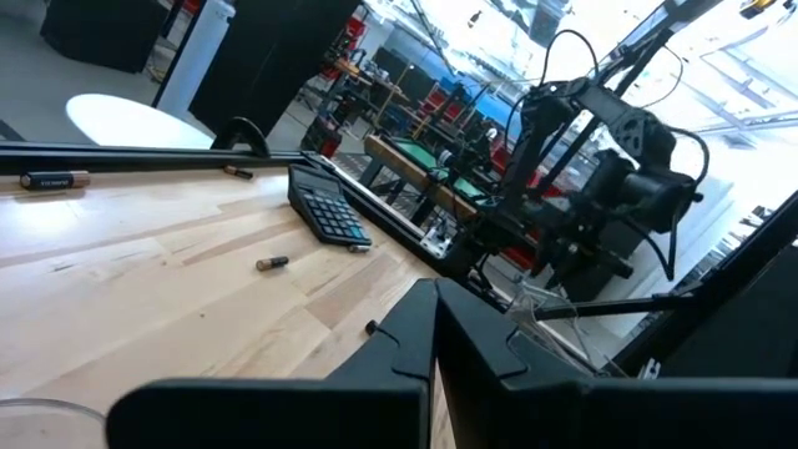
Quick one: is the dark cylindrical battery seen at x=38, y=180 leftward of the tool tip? yep
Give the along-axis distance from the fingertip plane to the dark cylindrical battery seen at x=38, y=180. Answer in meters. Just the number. 0.225
